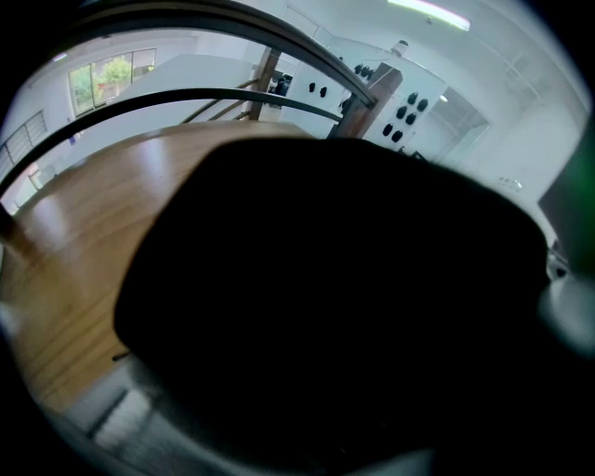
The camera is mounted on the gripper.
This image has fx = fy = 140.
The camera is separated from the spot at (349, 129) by 81.6 centimetres.
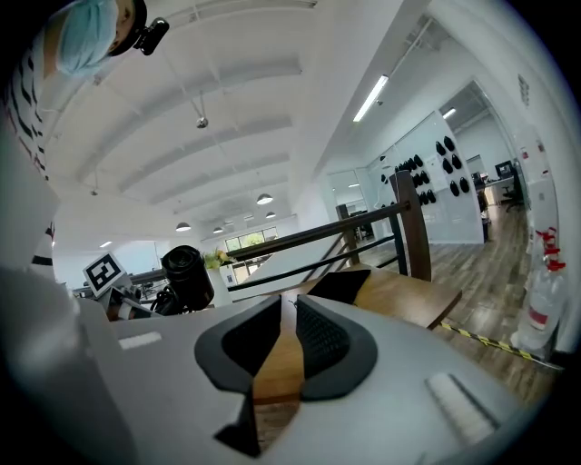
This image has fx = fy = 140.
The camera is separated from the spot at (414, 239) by 106.4 centimetres.
